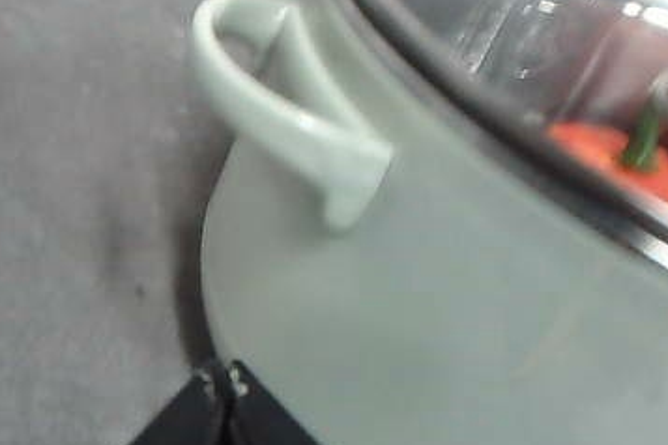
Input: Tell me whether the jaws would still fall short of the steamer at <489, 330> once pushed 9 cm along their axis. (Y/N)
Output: N
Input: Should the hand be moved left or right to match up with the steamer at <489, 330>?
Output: right
